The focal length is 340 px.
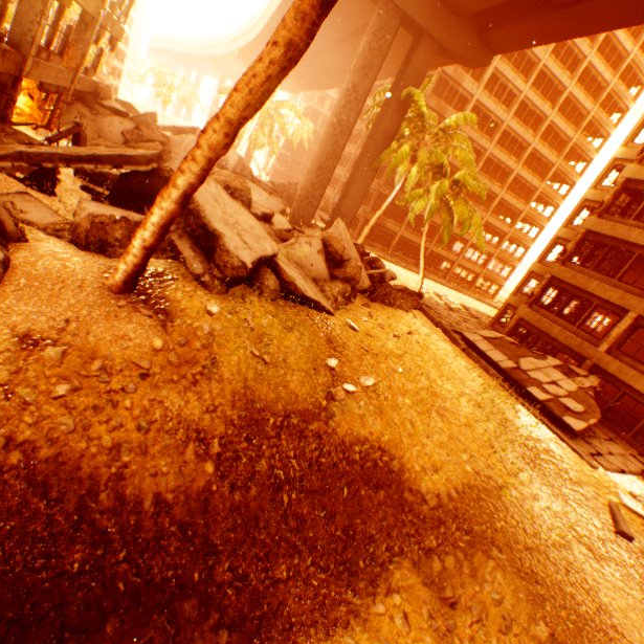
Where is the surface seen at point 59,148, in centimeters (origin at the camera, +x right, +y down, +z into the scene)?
(-680, -450, 850)

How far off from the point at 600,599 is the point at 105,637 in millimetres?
9874

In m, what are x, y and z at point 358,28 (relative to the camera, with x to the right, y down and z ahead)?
(3.07, -24.85, 28.14)

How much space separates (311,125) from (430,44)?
1780 inches

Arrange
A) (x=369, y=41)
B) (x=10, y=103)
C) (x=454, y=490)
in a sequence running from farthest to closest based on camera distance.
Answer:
(x=369, y=41)
(x=10, y=103)
(x=454, y=490)

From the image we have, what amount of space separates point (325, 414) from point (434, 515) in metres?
3.43

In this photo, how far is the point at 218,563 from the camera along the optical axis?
564 cm

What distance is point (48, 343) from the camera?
5282 millimetres

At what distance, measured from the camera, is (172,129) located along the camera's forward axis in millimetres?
24914

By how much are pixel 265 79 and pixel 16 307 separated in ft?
17.4

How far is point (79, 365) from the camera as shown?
5.42m

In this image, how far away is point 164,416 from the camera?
5884 mm

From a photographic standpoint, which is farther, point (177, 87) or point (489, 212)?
point (177, 87)

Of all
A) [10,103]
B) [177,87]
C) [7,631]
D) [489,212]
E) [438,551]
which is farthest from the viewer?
[177,87]

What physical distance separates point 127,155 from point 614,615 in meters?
15.0

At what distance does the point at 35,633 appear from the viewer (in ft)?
12.7

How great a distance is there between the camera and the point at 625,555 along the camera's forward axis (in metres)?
9.21

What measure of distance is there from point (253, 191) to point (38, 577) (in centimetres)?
2255

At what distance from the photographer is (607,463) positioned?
13298 mm

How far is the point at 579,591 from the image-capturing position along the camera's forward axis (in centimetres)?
761

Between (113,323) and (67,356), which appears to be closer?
(67,356)

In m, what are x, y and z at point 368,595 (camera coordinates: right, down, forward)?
(0.88, 5.27, 6.55)

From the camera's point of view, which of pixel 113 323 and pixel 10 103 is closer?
pixel 113 323
